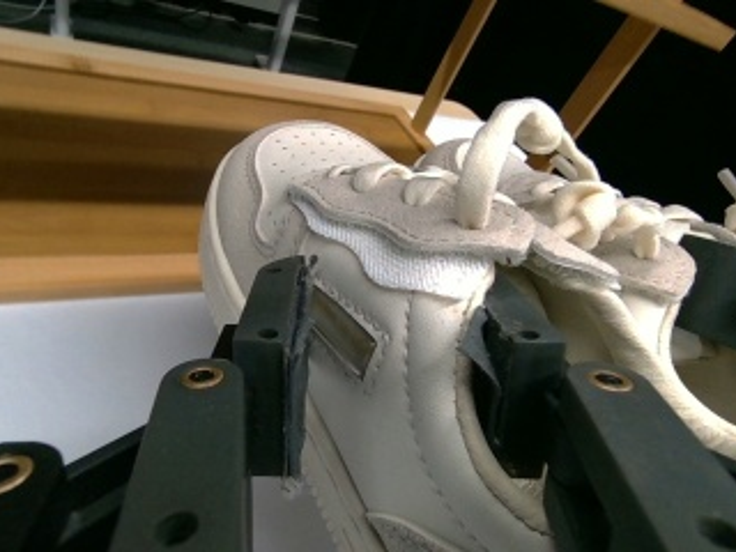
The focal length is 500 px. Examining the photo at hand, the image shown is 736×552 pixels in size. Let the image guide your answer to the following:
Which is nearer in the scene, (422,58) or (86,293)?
(86,293)

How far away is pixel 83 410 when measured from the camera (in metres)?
0.191

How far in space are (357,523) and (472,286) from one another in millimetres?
48

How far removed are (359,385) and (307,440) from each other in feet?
0.060

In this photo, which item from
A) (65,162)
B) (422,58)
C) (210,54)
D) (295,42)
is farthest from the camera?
(295,42)

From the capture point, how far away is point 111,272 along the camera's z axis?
0.232 meters

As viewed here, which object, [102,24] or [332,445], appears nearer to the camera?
[332,445]

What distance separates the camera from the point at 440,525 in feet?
0.277

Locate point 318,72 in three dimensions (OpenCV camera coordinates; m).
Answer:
(-0.220, -0.894, 2.180)

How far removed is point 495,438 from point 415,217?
4.4cm

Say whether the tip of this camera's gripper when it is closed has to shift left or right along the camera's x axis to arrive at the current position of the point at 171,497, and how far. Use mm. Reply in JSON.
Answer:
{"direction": "left", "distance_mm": 22}

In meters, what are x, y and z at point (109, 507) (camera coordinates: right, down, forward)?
(-0.033, 0.030, 0.061)

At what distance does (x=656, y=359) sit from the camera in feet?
0.338

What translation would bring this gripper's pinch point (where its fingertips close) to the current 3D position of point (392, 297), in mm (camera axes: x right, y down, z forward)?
(2, -4, -21)

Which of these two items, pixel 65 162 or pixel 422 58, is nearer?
pixel 65 162

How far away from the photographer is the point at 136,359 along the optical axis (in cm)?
21.6

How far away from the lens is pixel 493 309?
0.290ft

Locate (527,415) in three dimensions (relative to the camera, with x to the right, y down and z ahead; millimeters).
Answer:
(25, 22, 80)

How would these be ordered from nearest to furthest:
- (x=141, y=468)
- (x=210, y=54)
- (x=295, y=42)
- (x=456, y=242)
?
(x=141, y=468) < (x=456, y=242) < (x=210, y=54) < (x=295, y=42)

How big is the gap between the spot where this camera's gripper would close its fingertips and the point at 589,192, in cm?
7.3

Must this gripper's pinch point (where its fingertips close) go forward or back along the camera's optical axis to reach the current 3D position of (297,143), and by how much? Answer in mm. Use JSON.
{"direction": "forward", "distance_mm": 45}

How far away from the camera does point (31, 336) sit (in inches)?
7.99

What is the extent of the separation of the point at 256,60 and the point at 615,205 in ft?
7.049

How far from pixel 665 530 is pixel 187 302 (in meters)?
0.234

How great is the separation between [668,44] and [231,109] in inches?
40.99

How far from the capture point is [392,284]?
0.093m

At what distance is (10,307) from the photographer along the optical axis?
208 millimetres
